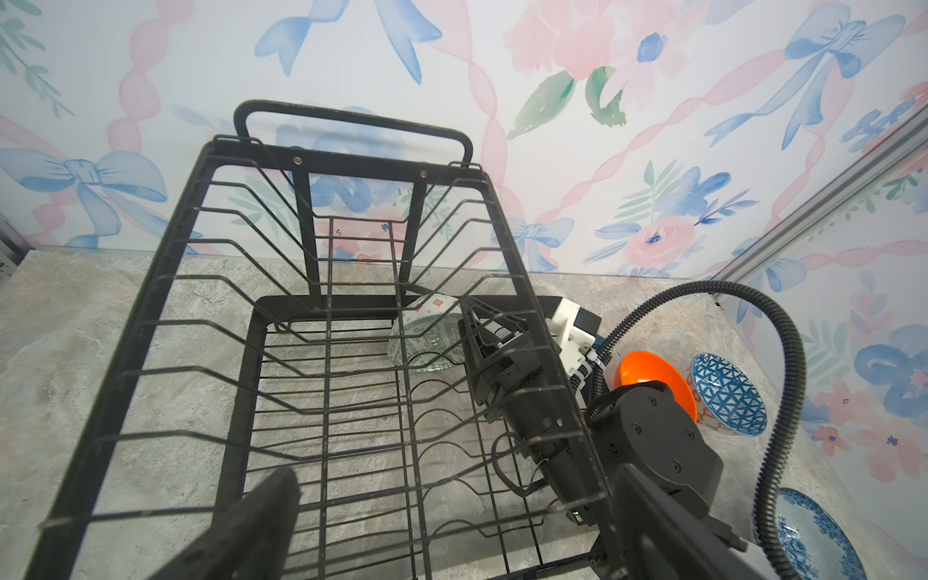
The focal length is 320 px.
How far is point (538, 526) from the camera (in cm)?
35.4
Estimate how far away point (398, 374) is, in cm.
39.2
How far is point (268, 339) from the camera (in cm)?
39.1
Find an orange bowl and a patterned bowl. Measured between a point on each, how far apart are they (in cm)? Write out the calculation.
Orange bowl: pixel (643, 367), depth ≈ 47.5 cm
Patterned bowl: pixel (730, 403), depth ≈ 50.6 cm
Offset across the image ≈ 16.6 cm
Depth offset = 50.6 - 47.5 = 3.1 cm
Distance = √(offset across the image² + depth offset²) = √(16.6² + 3.1²) = 16.9 cm
